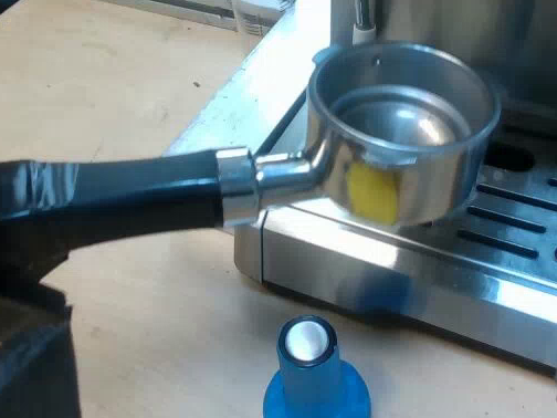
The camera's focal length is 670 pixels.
From this vantage point, how far off is point (547,195)? I need it in centimeters. A rough figure will do.
Answer:
Approximately 33 cm
Point (256,131) to point (219,154), how far? I need it in centimeters. A rough figure will do.
Answer:
Approximately 17 cm
Could you estimate how far point (533,269) is from the camera? I need it in centimeters. A rough figure will do.
Answer:
Approximately 30 cm
I'm checking: point (219,154) further than 51 cm from the camera? (yes/no)
Answer:
No
What distance separates point (316,258) from the camera? I need it in centimeters. A rough figure will do.
Answer:
Approximately 33 cm
Please determine how far apart point (116,252) and point (533,269) are. I need it in centimeters. A rough figure will do.
Answer:
Approximately 24 cm
